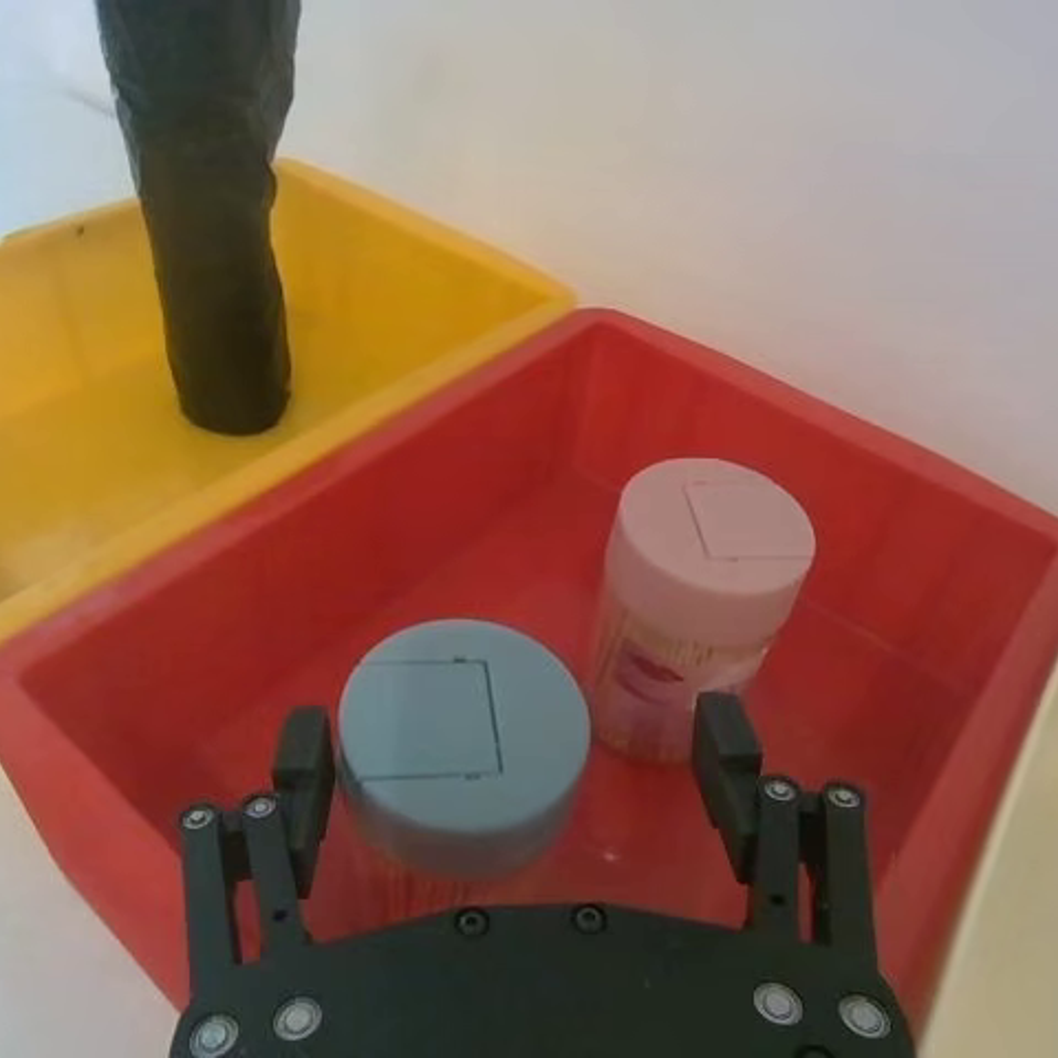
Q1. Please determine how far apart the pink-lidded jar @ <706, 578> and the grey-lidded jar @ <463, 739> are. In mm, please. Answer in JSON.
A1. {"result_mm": 82}

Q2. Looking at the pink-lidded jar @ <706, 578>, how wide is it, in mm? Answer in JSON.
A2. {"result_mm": 47}

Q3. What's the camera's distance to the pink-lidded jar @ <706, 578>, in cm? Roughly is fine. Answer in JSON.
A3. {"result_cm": 21}

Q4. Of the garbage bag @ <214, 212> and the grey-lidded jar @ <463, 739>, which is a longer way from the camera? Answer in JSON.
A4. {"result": "garbage bag"}

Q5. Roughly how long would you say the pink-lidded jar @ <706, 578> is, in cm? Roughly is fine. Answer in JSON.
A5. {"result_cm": 9}

